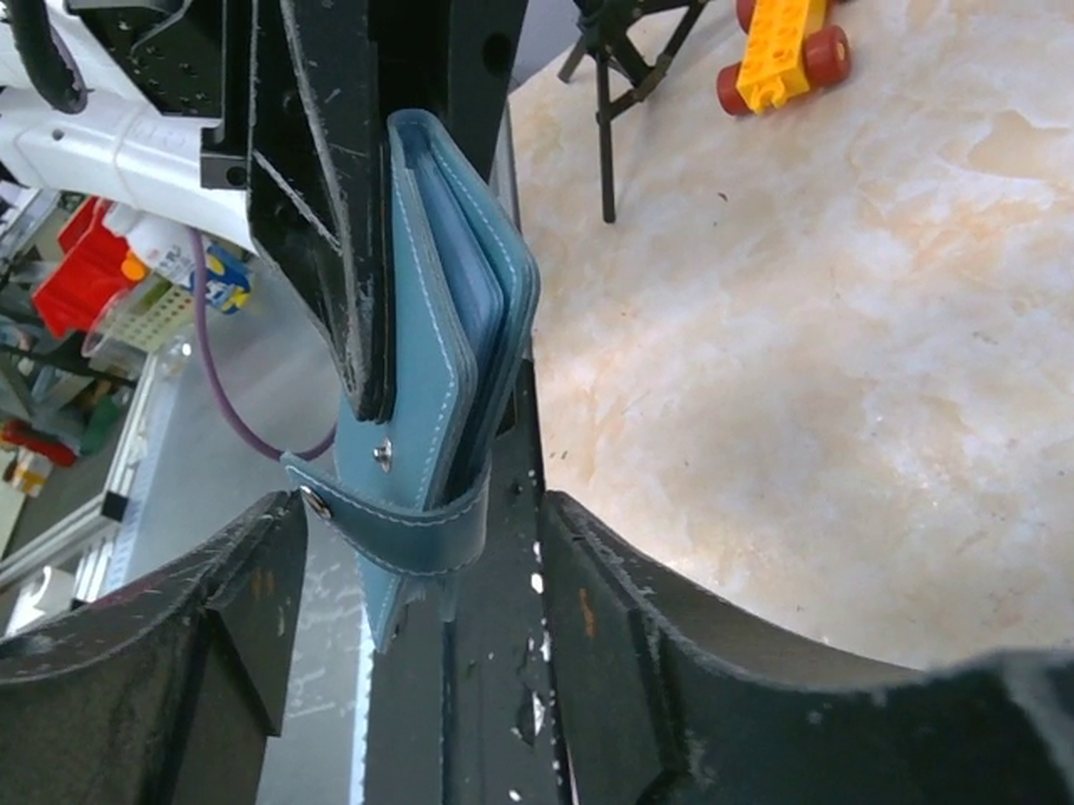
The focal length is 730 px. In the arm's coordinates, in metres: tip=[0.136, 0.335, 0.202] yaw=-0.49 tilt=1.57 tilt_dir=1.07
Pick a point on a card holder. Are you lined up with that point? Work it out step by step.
Card holder: pixel (403, 495)
Spot straight below the gripper: (417, 507)
Gap right in the picture ≈ 0.001 m
Gap up in the picture ≈ 0.000 m
Picture right, in the arm's axes = (cos(yaw), sin(yaw)) = (cos(-0.49), sin(-0.49)) = (0.882, -0.471)
Picture up, in the arm's axes = (-sin(yaw), cos(yaw)) = (0.471, 0.882)
Move = gap right · picture right + gap up · picture up = 0.001 · (0.882, -0.471) + 0.000 · (0.471, 0.882) = (0.001, 0.000) m
New position = tip + move = (0.136, 0.335) + (0.001, 0.000) = (0.137, 0.335) m
Distance to move = √(0.001² + 0.000²) = 0.001 m
Lined up (within 0.02 m)? 0.001 < 0.02, so yes
